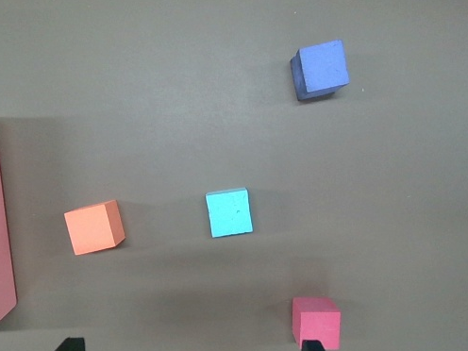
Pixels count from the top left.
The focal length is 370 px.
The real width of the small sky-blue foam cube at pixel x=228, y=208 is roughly 5.6 centimeters.
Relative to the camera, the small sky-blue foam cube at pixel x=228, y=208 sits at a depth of 50.6 centimeters.
